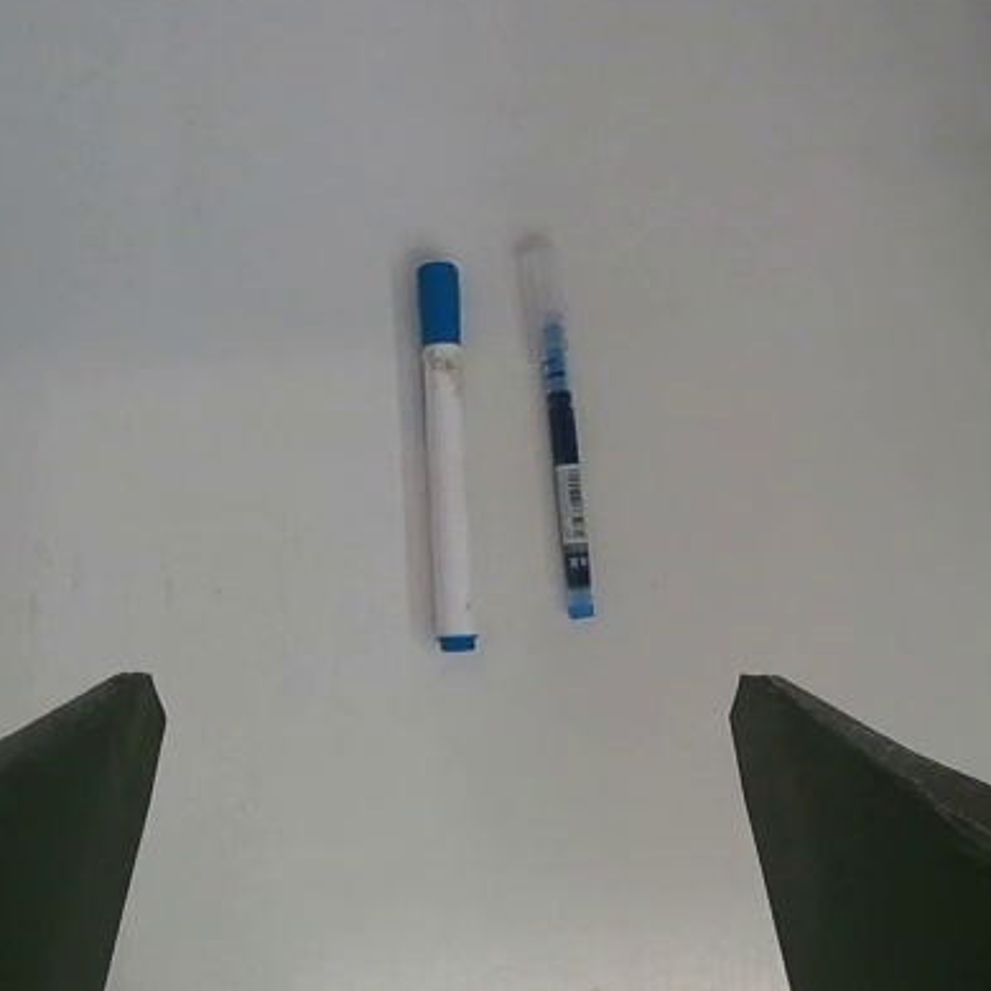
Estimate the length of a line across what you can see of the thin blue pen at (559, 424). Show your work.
Actual span: about 14.8 cm
Endpoints: (535, 240), (586, 618)
Span in the image = sqrt((586 - 535)^2 + (618 - 240)^2) = 381 px
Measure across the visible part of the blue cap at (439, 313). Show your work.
Actual span: about 3.1 cm
Endpoints: (439, 261), (439, 342)
Span in the image = 342 - 261 = 81 px
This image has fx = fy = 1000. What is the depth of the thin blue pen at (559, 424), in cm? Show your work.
Distance = focal length * actual span / span in the image = 1000 * 14.8 / 381 = 38.8 cm
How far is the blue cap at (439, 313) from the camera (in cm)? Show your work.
Distance = focal length * actual span / span in the image = 1000 * 3.1 / 81 = 38.3 cm
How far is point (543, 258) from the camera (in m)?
0.384
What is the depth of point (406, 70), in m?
0.384
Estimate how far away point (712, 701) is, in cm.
37.9
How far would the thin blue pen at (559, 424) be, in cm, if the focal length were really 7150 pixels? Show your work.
Distance = focal length * actual span / span in the image = 7150 * 14.8 / 381 = 277.7 cm
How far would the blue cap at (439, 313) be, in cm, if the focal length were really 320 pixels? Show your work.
Distance = focal length * actual span / span in the image = 320 * 3.1 / 81 = 12.2 cm
